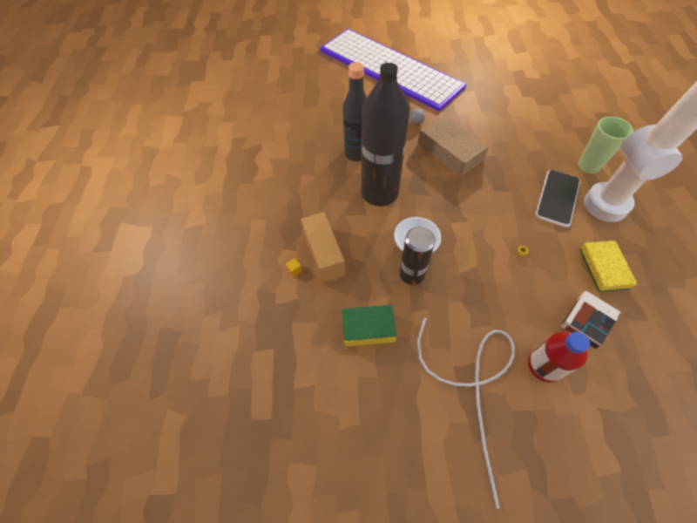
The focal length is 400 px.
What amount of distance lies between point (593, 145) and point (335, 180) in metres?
0.583

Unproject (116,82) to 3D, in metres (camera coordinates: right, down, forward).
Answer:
(-0.674, -0.520, 1.157)

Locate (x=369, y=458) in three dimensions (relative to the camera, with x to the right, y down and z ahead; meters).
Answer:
(0.035, 0.318, 0.644)

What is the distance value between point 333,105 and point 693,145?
0.911 m

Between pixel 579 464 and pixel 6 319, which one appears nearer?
pixel 579 464

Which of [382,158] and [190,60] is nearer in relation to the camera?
[382,158]

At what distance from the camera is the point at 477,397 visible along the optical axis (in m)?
0.685

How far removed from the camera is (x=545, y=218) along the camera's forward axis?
0.871 m

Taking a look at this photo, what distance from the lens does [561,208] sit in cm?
88.3

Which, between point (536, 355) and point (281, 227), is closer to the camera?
point (536, 355)

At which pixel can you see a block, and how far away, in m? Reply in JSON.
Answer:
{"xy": [294, 267], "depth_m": 0.803}

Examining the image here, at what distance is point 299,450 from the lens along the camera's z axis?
65.2 centimetres

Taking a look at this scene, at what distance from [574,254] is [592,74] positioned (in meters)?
0.637

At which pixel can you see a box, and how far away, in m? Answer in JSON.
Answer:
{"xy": [452, 145], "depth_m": 0.939}

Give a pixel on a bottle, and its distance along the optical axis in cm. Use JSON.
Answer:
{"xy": [558, 356], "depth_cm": 62.5}

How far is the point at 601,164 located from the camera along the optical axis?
914 millimetres

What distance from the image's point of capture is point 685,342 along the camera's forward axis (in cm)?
73.2

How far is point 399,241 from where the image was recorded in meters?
0.842

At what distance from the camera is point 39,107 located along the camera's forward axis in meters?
1.106

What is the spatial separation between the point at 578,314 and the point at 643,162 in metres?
0.303
